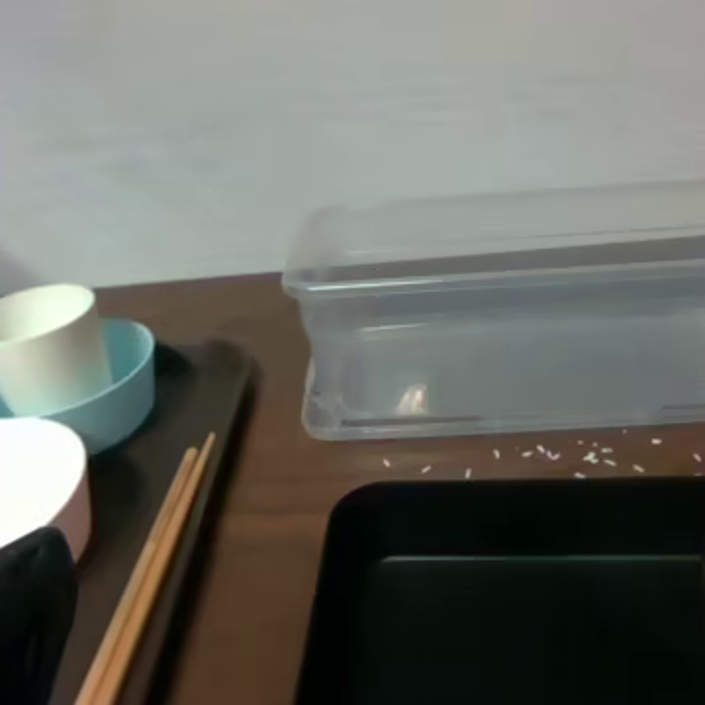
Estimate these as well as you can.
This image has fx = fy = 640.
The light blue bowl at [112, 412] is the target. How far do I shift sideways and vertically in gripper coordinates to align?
6.3in left; 4.8in down

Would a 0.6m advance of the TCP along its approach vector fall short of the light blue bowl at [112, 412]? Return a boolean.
False

